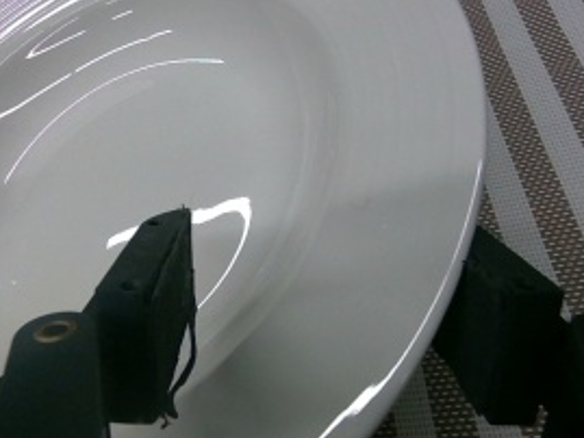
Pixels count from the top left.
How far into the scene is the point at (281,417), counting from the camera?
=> about 72 millimeters
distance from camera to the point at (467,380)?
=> about 77 millimeters
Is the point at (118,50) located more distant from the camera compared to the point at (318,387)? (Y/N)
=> Y
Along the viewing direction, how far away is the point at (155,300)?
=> about 70 millimeters
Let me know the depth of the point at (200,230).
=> about 144 millimeters
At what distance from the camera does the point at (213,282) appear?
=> about 131 millimeters
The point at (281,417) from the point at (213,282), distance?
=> about 63 millimeters
